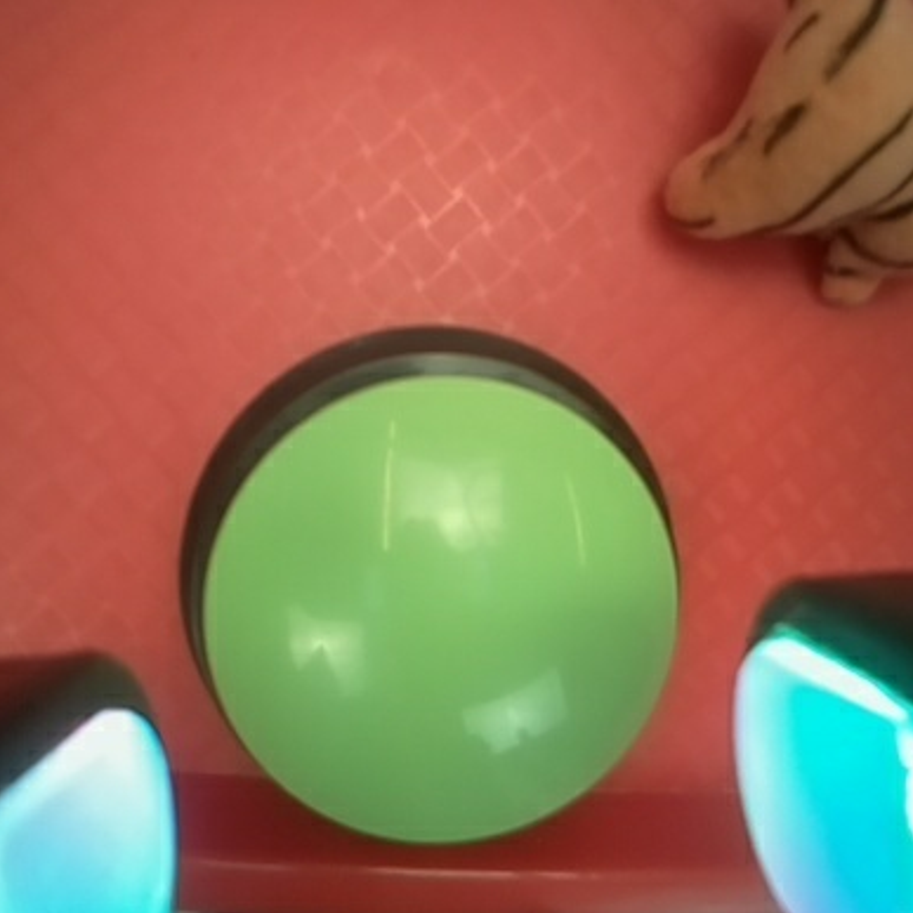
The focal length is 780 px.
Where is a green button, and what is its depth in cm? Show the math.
Location: (439, 600)
Edge pixels: (182, 586), (678, 586)
Size in the image = 678 - 182 = 496 px
Physical size ≈ 7.6 cm
Distance from the camera = focal length × physical size / size in the image = 780 × 7.6 / 496 = 12.0 cm
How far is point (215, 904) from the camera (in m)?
0.132
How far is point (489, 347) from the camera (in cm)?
13.0
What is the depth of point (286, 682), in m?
0.112
